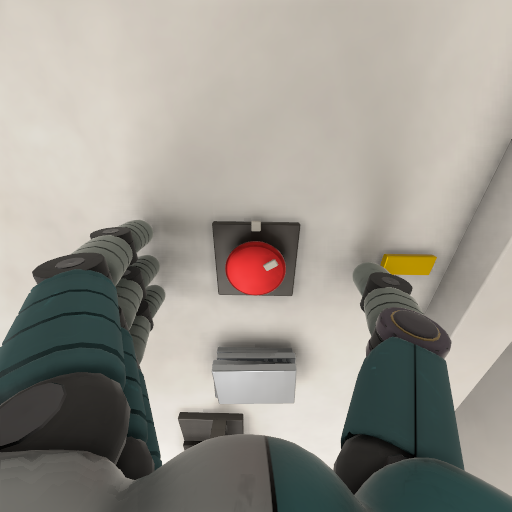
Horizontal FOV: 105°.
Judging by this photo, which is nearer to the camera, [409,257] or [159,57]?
[159,57]

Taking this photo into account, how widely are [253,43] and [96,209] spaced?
20.5 centimetres

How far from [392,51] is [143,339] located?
11.63 inches

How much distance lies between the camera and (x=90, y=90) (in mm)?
159

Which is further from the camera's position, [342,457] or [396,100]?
[396,100]

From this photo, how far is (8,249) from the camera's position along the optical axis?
22.3 centimetres

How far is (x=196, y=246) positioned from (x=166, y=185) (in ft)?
0.223

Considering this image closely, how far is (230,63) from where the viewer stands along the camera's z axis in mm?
150

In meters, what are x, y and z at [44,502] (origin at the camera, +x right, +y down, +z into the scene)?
(-0.033, 0.038, 0.030)

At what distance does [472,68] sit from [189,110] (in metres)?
0.224

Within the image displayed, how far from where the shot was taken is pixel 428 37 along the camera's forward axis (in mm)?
142

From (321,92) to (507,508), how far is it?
21.6 centimetres

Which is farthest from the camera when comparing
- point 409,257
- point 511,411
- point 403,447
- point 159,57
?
point 511,411

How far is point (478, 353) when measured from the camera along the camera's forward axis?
0.744 feet

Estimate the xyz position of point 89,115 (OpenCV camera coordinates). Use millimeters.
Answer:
(-143, -120, 166)

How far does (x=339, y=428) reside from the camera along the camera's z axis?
1.248 ft

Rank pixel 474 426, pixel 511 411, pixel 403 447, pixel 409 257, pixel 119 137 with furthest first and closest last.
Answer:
pixel 474 426 → pixel 511 411 → pixel 409 257 → pixel 119 137 → pixel 403 447

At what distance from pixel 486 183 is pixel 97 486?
310 mm

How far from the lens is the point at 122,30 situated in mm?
143

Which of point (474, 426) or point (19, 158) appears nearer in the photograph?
point (19, 158)

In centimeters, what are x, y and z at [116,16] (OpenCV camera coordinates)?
(-10.1, -17.3, 14.0)

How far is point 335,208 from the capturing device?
197 mm

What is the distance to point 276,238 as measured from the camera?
20.5 centimetres
